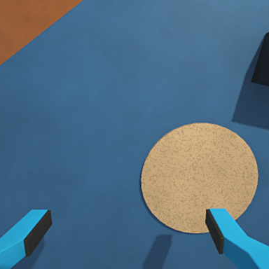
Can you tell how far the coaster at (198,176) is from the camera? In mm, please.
167 mm
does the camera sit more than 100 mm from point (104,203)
yes
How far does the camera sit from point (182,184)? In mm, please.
170 mm
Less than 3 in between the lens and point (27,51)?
no
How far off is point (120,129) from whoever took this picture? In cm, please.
16.8 cm
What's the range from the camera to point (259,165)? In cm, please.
16.7 cm
